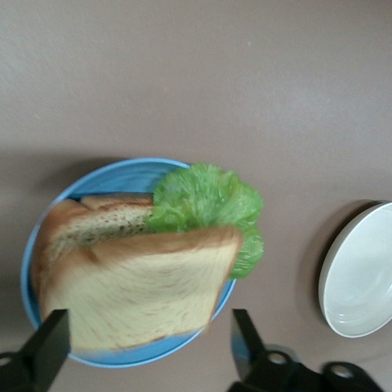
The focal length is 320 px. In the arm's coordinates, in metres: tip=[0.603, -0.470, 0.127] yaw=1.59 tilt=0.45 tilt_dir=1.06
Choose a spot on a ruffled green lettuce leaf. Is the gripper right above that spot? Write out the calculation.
Ruffled green lettuce leaf: pixel (208, 204)
Where the gripper would land: (127, 275)
Offset right in the picture: about 0.083 m
Offset up in the picture: about 0.023 m
Picture right, in the arm's axes = (cos(yaw), sin(yaw)) = (cos(1.59), sin(1.59)) = (-0.019, 1.000)
Picture up, in the arm's axes = (-sin(yaw), cos(yaw)) = (-1.000, -0.019)
Move = offset right * picture right + offset up * picture up = 0.083 * (-0.019, 1.000) + 0.023 * (-1.000, -0.019) = (-0.025, 0.083) m
Target = tip + move = (0.603, -0.470) + (-0.025, 0.083) = (0.578, -0.387) m
Length of the move = sqrt((-0.025)^2 + 0.083^2) = 0.087 m
Lined up (within 0.02 m)? 0.087 >= 0.02, so no
